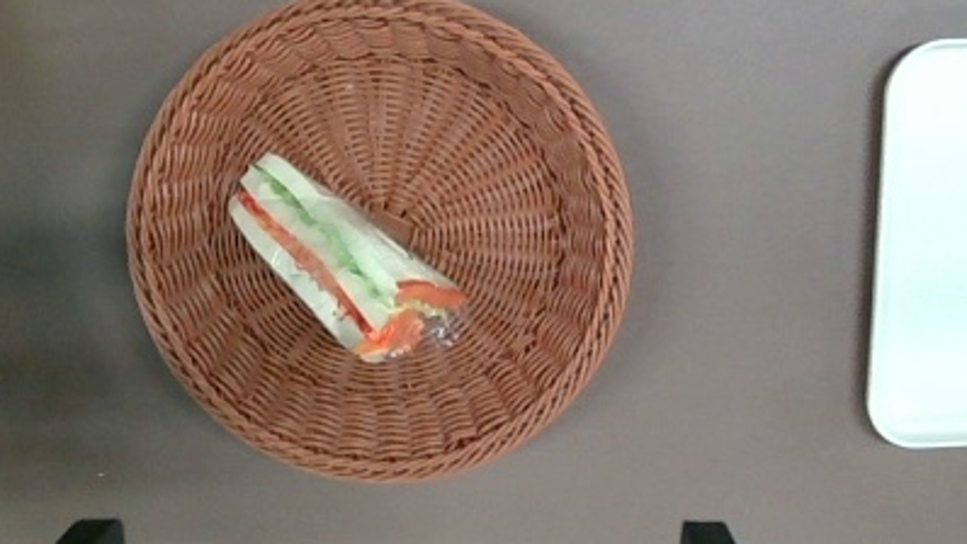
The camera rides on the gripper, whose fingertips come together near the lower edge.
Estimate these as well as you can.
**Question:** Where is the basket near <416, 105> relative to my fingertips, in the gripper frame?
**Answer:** 0.9 inches left, 2.4 inches up and 16.5 inches forward

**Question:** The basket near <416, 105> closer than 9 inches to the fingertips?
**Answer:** no

